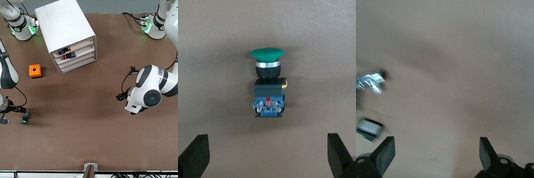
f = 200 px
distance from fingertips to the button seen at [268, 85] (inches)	3
